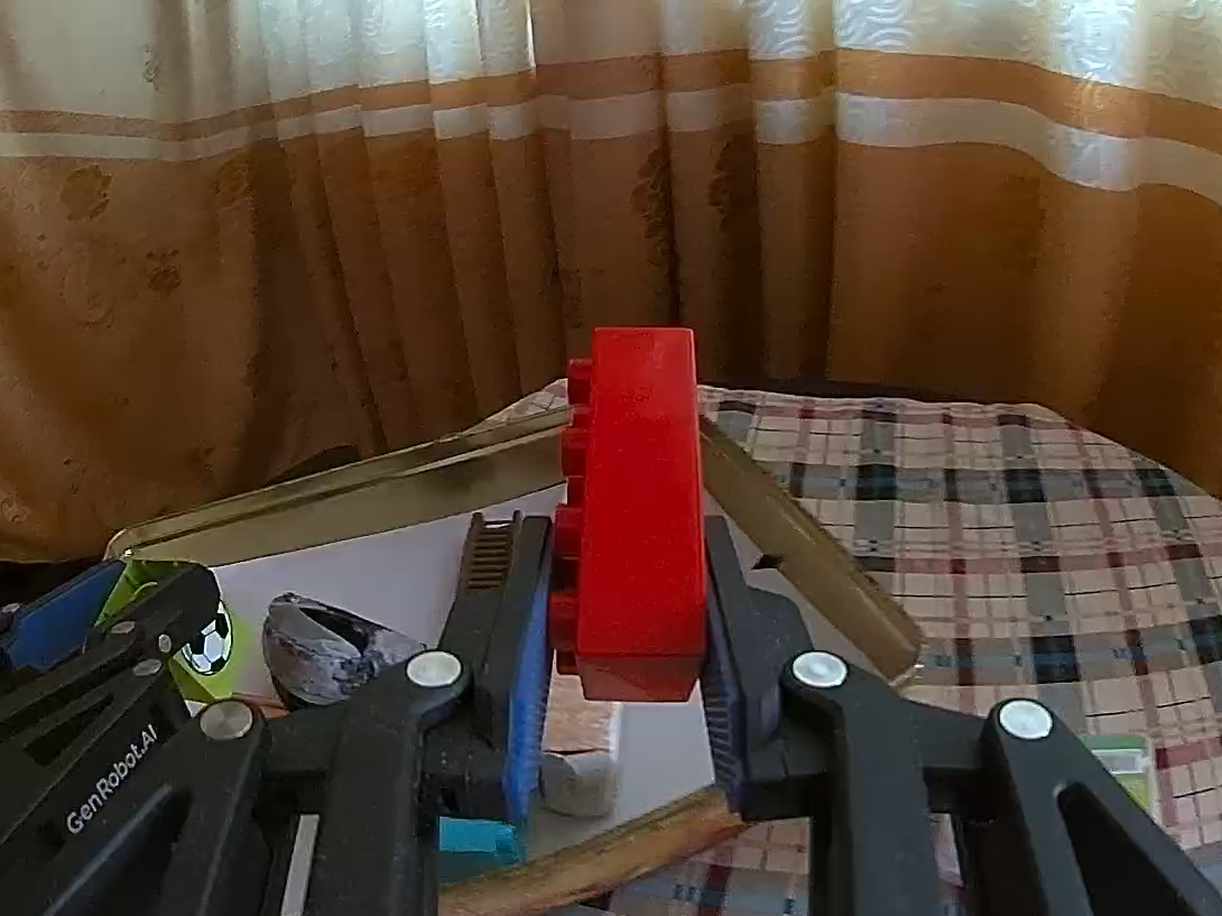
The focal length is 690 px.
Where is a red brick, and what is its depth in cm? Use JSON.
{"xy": [639, 519], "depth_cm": 10.4}
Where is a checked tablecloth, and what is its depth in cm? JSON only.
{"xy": [1060, 575], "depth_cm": 25.7}
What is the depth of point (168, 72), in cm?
87.4
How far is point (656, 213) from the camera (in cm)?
59.1
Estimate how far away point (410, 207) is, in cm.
85.6
